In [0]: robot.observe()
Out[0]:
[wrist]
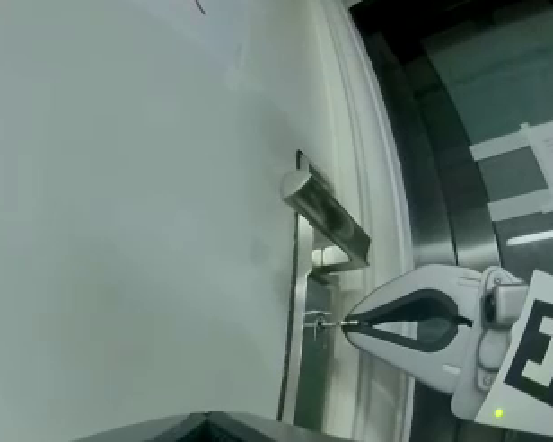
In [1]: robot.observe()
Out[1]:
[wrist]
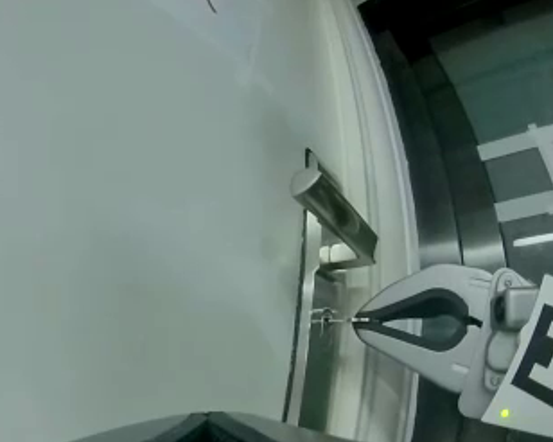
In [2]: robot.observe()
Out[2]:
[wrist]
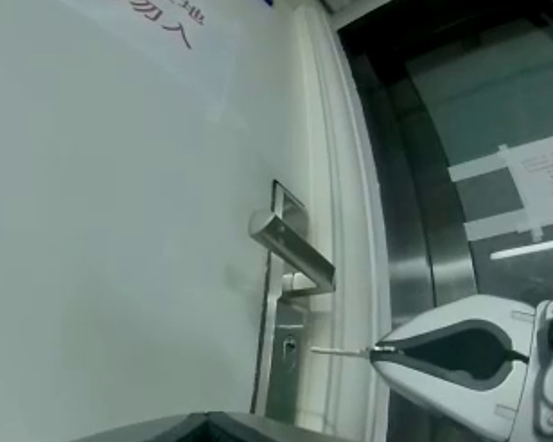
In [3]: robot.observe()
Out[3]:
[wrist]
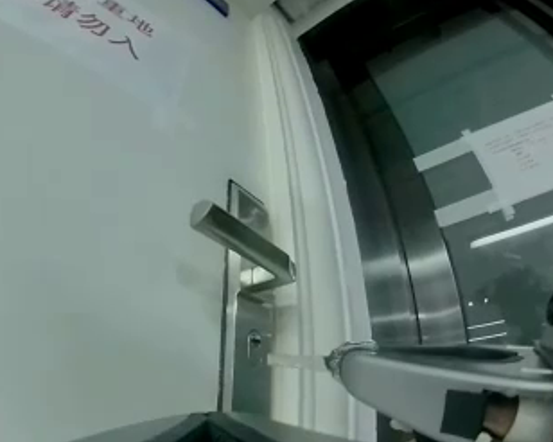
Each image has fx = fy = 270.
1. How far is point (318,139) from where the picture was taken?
56.8 cm
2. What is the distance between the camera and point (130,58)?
28.5 cm
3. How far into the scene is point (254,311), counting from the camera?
27.4 cm
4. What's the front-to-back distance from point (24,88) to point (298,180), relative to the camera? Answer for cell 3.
28.8 cm
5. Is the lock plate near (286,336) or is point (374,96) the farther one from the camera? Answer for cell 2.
point (374,96)
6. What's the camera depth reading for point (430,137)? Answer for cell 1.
69.6 cm
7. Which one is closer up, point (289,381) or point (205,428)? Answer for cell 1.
point (205,428)
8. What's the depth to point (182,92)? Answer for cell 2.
26.5 cm
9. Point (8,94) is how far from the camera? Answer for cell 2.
12.4 cm
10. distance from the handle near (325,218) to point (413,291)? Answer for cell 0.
9.5 cm
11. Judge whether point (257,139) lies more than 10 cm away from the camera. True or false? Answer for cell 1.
true
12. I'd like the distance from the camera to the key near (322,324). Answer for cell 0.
26.3 cm
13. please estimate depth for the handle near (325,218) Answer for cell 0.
20.2 cm
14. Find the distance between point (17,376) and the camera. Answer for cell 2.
8.4 cm
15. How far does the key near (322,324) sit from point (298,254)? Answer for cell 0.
7.4 cm
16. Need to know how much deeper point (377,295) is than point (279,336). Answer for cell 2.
14.0 cm
